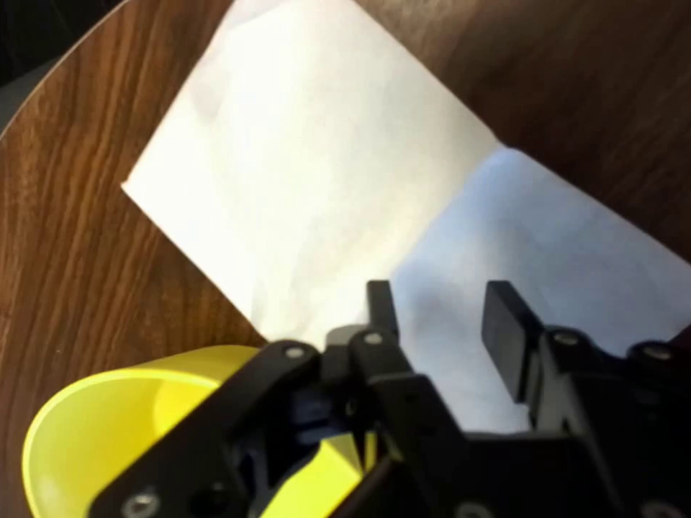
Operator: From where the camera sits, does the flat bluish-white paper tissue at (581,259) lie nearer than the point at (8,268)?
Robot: Yes
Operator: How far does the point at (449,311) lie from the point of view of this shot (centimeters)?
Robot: 22.1 cm.
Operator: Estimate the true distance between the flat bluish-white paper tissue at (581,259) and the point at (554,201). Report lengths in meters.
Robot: Best guess: 0.026 m.
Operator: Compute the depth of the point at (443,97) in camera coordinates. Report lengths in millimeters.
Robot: Roughly 193 mm from the viewpoint.
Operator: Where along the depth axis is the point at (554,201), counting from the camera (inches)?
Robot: The depth is 7.9 in.
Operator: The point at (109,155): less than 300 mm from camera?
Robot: Yes
